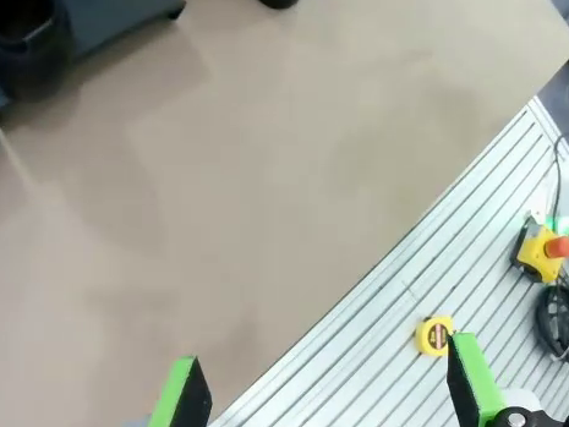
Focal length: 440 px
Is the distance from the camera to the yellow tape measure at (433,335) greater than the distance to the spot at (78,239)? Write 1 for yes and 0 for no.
1
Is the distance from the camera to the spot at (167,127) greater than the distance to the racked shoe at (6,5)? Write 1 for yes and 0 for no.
1
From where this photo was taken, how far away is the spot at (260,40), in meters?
0.490
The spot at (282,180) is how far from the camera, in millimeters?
466
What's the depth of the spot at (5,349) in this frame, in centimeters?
35.0
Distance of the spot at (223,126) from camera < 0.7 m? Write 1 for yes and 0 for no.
1
